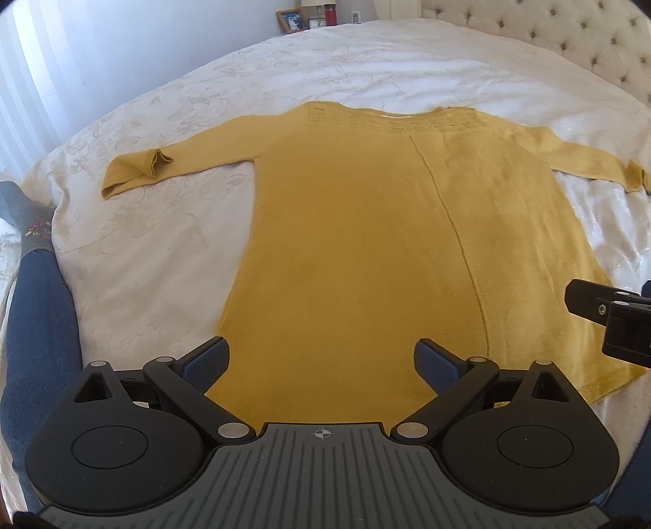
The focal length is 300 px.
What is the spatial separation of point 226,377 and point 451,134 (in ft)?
1.411

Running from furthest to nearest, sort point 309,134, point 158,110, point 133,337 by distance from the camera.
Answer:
1. point 158,110
2. point 309,134
3. point 133,337

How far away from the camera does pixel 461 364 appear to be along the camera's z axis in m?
0.097

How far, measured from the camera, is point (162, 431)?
55mm

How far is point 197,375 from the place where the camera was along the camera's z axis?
10.4cm

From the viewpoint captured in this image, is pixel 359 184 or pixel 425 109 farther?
pixel 425 109

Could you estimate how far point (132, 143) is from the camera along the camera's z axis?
1.543 ft

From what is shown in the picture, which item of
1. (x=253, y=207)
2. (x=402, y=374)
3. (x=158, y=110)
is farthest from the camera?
(x=158, y=110)

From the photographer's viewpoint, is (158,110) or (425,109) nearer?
(425,109)

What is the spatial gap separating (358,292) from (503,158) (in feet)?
1.006

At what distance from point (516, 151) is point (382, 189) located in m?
0.253

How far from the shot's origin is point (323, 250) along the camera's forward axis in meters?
0.278

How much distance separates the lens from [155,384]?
0.247 ft

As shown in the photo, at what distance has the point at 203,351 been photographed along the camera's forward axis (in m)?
0.113

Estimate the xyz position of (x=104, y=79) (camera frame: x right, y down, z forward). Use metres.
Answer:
(-0.982, -0.874, 0.886)

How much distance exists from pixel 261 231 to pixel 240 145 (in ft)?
0.615

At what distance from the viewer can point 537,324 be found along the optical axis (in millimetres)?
214

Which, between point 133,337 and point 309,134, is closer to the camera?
point 133,337

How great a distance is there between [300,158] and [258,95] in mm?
271

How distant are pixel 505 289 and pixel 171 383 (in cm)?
26.3

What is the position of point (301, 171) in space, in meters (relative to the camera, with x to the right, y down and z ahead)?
(-0.024, -0.121, 0.351)

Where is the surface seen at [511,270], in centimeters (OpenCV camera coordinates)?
(17.9, -0.2, 24.7)

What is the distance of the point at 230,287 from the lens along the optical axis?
26.9 cm
